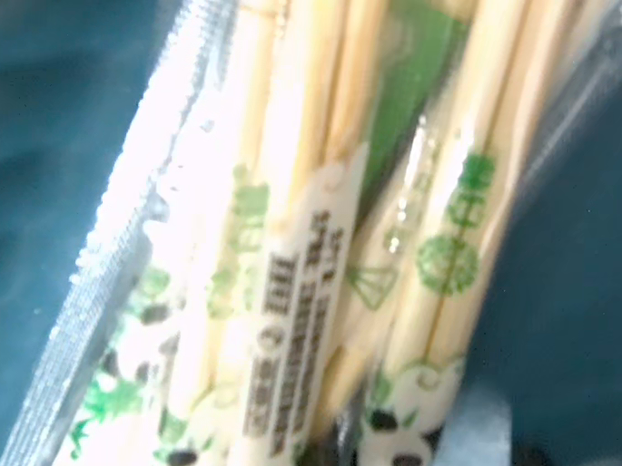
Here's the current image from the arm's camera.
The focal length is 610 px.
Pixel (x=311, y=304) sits 7.7 centimeters from the camera.
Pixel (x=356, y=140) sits 6.7 centimeters from the camera.
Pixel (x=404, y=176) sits 7.1 centimeters from the camera.
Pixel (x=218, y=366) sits 8.9 centimeters from the camera.
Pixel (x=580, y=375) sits 8.6 centimeters from the camera.
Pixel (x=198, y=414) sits 9.2 centimeters from the camera.
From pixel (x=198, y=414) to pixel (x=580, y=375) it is 5.3 centimeters.
